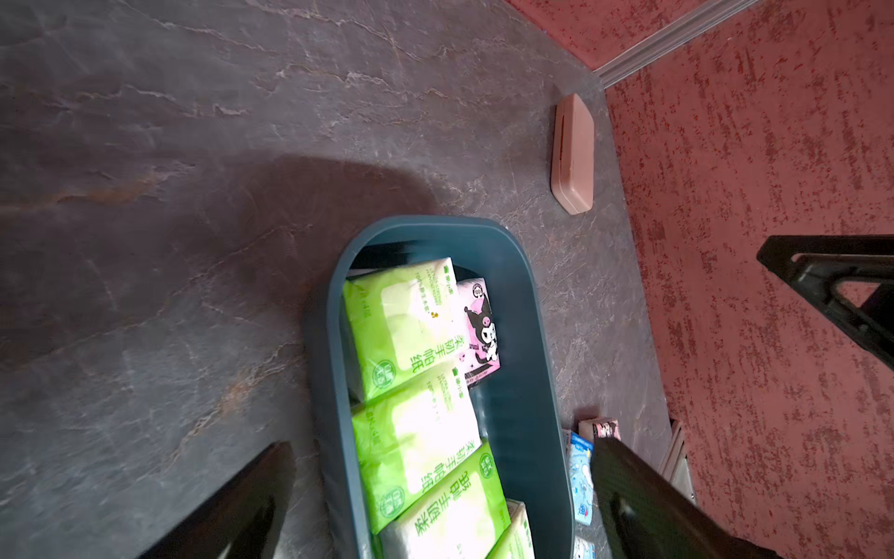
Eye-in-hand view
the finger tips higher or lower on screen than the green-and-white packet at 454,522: Higher.
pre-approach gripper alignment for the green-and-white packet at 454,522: Right: 0.6 cm / down: 9.2 cm.
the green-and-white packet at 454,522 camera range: 16.3 cm.
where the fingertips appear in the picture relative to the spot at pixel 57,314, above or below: Below.
